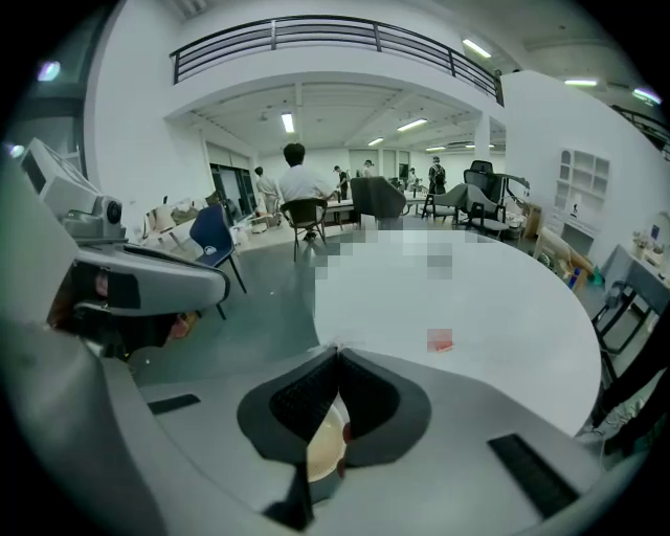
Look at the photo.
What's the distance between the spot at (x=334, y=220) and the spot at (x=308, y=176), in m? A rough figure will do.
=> They're about 1.3 m apart.
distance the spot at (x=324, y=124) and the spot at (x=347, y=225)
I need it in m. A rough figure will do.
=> My estimate is 3.5 m.
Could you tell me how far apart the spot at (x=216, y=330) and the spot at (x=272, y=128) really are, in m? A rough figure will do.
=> roughly 5.0 m
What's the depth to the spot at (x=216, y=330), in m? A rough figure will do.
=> That's 1.0 m.
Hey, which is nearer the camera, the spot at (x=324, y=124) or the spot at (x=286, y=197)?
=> The spot at (x=286, y=197) is closest.
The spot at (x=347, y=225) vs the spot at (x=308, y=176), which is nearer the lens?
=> The spot at (x=308, y=176).
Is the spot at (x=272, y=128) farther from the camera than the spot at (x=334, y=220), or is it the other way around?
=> That would be the spot at (x=272, y=128).
